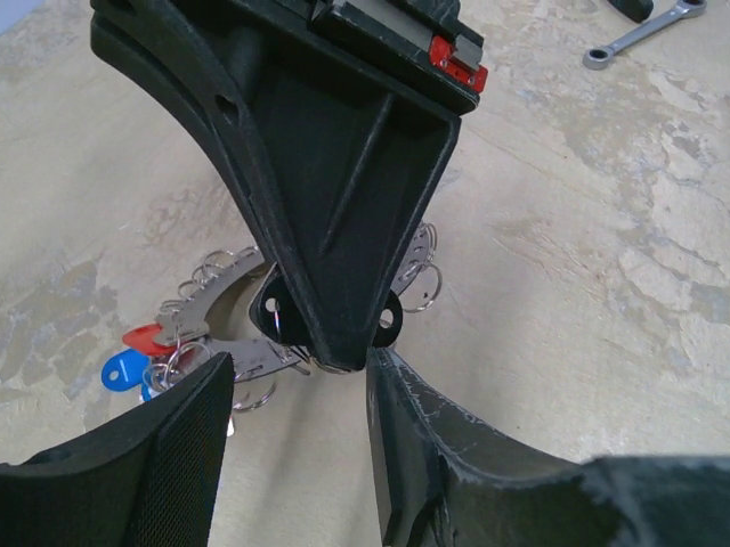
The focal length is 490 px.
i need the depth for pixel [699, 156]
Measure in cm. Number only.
33.7

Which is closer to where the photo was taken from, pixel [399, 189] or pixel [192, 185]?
pixel [399, 189]

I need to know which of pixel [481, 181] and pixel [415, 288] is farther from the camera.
pixel [481, 181]

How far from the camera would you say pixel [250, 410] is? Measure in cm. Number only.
23.9

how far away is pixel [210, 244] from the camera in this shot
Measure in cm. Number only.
30.0

